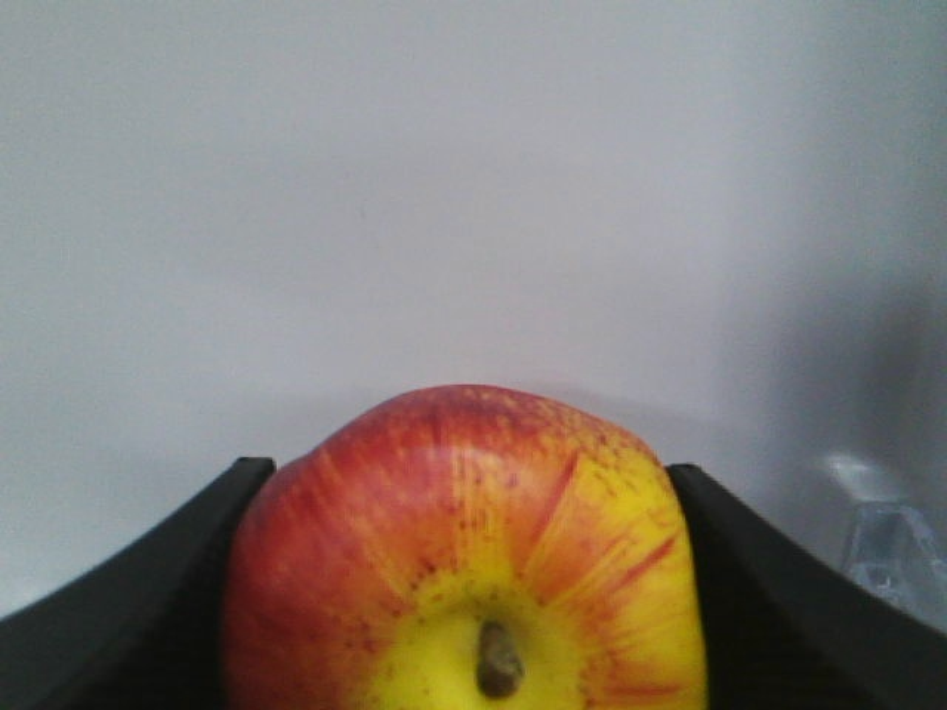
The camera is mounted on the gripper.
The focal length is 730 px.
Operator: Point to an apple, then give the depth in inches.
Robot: column 466, row 562, 3.5 in
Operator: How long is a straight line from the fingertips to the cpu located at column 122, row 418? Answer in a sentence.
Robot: I don't see any cpu in this image.
